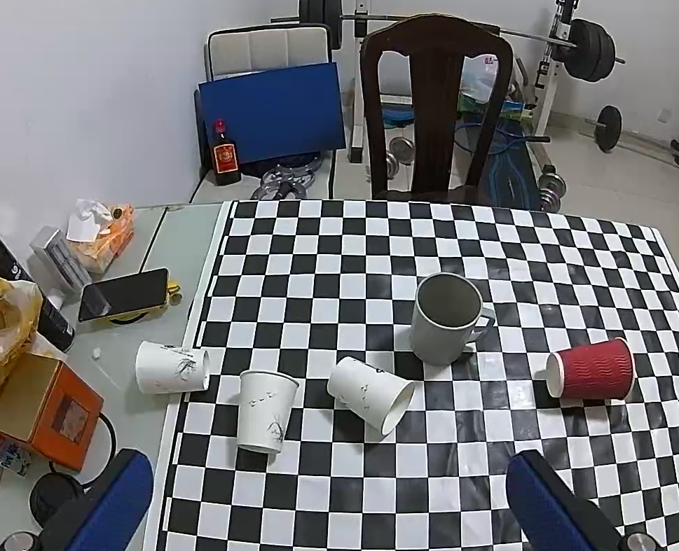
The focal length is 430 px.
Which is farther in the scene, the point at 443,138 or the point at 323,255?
the point at 443,138

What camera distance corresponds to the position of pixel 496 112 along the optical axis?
114.9 centimetres

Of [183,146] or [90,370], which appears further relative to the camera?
[183,146]

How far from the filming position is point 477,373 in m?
0.564

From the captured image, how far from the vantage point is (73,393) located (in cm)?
46.9

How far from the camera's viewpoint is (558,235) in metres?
0.735

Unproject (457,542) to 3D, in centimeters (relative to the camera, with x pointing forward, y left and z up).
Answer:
(41.9, -14.1, -30.6)

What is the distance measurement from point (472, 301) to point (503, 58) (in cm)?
86.3

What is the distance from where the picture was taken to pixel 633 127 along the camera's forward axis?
7.583 ft

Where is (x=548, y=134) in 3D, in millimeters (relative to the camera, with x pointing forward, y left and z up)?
(2362, -1287, 905)

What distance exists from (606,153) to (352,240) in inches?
94.91

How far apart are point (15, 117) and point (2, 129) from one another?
0.035 metres

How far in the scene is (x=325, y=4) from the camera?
1648 millimetres

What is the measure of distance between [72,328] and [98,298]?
0.068 meters

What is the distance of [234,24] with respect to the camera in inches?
59.21

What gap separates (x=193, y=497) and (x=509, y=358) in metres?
0.468

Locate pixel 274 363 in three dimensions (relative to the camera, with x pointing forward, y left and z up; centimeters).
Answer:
(58.1, 9.0, -12.1)

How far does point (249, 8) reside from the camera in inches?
64.70

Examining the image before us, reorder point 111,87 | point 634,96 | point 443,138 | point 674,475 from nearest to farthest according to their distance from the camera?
point 674,475 < point 111,87 < point 443,138 < point 634,96

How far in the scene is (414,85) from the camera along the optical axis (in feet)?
3.586

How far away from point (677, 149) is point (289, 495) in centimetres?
327.6

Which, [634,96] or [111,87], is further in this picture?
[634,96]

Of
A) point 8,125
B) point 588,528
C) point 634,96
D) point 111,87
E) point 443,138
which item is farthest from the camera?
point 634,96
